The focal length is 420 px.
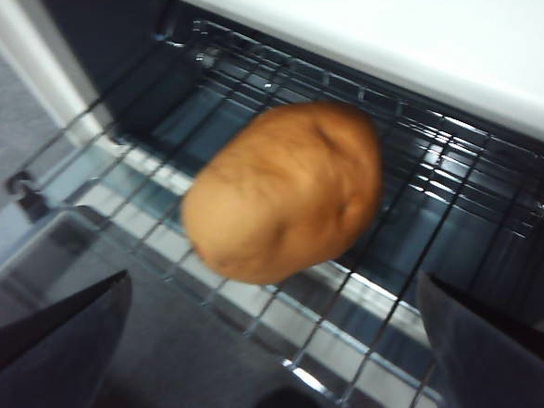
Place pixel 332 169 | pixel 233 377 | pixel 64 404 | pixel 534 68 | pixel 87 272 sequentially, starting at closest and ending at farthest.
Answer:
pixel 534 68
pixel 64 404
pixel 332 169
pixel 233 377
pixel 87 272

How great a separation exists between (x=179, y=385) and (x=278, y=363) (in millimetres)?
59

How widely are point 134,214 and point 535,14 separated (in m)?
0.237

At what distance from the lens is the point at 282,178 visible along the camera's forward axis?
0.143 meters

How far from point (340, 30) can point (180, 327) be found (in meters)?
0.223

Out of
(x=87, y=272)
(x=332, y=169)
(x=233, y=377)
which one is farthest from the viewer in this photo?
(x=87, y=272)

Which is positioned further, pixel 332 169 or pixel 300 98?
pixel 300 98

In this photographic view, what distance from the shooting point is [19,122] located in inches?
14.90

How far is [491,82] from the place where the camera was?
74 mm

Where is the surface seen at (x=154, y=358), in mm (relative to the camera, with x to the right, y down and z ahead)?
(-70, 93, 255)

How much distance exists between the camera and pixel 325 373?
23.9cm

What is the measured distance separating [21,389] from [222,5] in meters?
0.091

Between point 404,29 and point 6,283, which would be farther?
point 6,283

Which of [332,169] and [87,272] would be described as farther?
[87,272]

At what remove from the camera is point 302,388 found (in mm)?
237

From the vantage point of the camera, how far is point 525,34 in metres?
0.072

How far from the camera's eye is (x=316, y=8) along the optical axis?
3.33 inches

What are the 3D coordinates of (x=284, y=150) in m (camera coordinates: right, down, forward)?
(0.004, -0.019, 0.147)

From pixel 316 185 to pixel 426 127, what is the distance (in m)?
0.167

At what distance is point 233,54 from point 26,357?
27.0cm

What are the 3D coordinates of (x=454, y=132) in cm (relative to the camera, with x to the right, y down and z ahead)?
(12.1, -4.7, 27.3)

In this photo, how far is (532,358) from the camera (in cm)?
8.4

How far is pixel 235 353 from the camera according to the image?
0.251m
